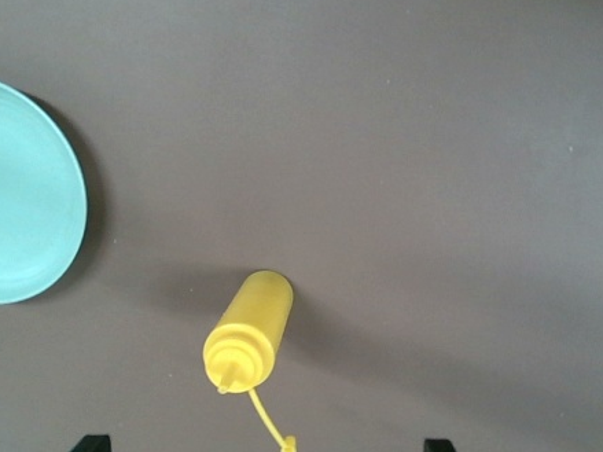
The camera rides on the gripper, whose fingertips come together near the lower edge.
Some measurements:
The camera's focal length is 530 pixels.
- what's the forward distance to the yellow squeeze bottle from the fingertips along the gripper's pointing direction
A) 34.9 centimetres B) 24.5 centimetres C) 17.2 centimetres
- C) 17.2 centimetres
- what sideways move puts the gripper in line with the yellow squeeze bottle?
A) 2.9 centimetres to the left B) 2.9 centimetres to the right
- A) 2.9 centimetres to the left
